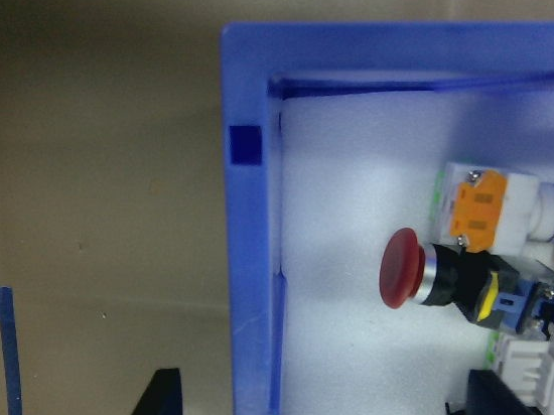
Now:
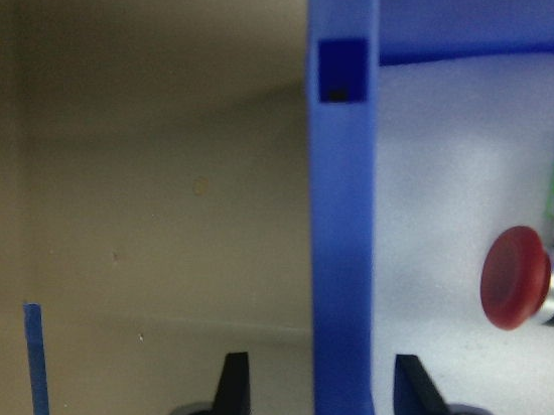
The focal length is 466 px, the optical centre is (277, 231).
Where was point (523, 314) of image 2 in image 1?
[403, 297]
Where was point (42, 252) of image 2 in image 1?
[13, 242]
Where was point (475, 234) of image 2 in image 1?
[377, 232]
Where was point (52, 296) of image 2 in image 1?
[23, 281]
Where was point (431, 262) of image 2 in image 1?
[343, 254]
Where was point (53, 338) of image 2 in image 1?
[24, 317]
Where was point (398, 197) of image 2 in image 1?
[317, 202]
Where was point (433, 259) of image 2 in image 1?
[345, 252]
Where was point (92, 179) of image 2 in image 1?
[58, 179]
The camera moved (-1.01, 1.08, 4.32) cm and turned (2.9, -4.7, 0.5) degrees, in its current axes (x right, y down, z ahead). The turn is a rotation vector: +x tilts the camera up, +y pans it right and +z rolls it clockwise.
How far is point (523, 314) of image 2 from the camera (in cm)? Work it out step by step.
In image 1: (403, 297)
Lens distortion: small
Corrected for the turn = (403, 297) rotated by (-2.9, 4.7, -0.5) degrees = (447, 322)
Disparity in x = 447 − 523 = -76 px
Pixels from centre = 447 − 277 = 170 px
Depth = (focal length × move right − pixels from centre × move ahead) ÷ disparity = (466 × (-1.01) − 170 × 4.32) ÷ (-76) = (-470.66 − 734.4) ÷ (-76) = -1205.06 ÷ (-76) = 15.9 cm
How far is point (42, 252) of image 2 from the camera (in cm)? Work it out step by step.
In image 1: (13, 242)
Lens distortion: small
Corrected for the turn = (13, 242) rotated by (-2.9, 4.7, -0.5) degrees = (61, 267)
Disparity in x = 61 − 42 = 19 px
Pixels from centre = 61 − 277 = -216 px
Depth = (focal length × move right − pixels from centre × move ahead) ÷ disparity = (466 × (-1.01) − (-216) × 4.32) ÷ 19 = (-470.66 − (-933.12)) ÷ 19 = 462.46 ÷ 19 = 24.3 cm
